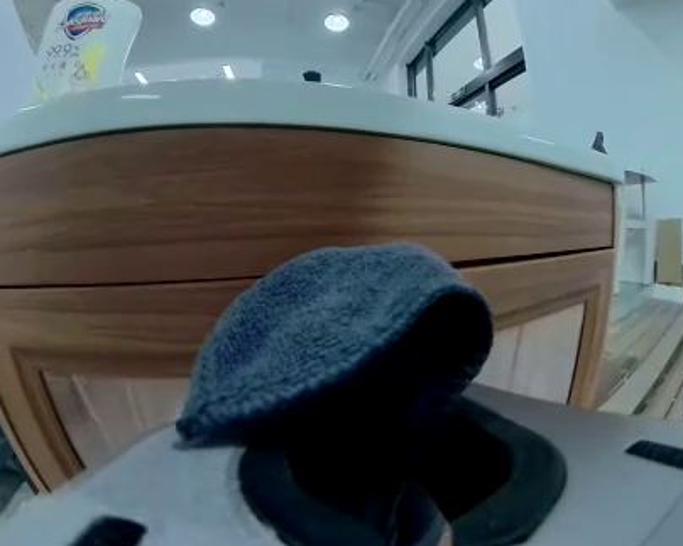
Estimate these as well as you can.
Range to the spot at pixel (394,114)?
about 4.7 in
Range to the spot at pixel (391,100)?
about 4.6 in
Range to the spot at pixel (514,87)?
about 91.8 in
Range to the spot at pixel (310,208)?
about 4.8 in
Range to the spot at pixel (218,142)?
about 4.2 in
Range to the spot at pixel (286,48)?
about 176.4 in
